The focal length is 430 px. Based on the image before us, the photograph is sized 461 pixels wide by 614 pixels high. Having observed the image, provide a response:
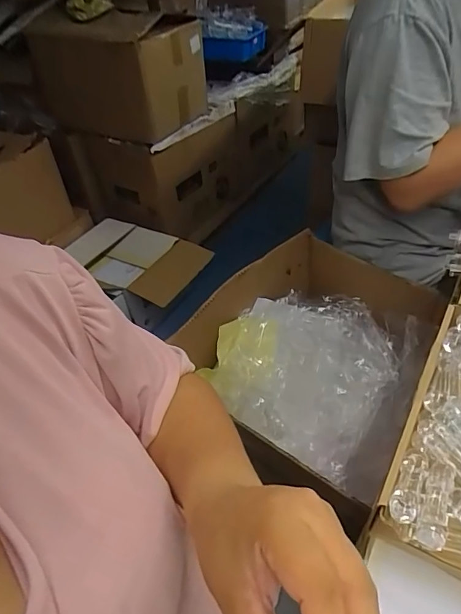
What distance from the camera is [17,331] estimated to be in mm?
254

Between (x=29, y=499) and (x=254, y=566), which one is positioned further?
(x=29, y=499)

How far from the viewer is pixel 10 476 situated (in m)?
0.230

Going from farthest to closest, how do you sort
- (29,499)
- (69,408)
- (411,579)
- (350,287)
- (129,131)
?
(129,131) > (350,287) > (411,579) > (69,408) > (29,499)

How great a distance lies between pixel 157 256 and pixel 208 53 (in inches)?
43.28

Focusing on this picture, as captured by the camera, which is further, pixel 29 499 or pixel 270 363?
pixel 270 363

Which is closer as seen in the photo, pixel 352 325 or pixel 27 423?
pixel 27 423

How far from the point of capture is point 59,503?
0.793 ft

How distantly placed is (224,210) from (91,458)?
1786mm

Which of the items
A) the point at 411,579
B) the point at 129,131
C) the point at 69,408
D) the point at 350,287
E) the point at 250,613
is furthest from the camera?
the point at 129,131

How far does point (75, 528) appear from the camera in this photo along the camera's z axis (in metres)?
0.242

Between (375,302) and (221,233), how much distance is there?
1192 mm

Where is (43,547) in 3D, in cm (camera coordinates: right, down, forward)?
(-9.9, 12.8, 22.9)

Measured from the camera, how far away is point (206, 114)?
5.745 feet

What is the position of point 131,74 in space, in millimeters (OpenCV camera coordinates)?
(-318, -749, 1412)

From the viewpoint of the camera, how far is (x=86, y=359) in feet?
0.963

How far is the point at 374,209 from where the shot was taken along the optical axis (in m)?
0.837

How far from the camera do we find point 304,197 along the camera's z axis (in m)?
1.663

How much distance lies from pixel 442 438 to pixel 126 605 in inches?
12.02

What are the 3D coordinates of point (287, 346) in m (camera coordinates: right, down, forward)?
(0.114, 0.079, 0.866)

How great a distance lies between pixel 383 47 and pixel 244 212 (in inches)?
51.44

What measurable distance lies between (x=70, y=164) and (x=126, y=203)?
0.261m

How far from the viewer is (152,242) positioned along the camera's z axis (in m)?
1.746
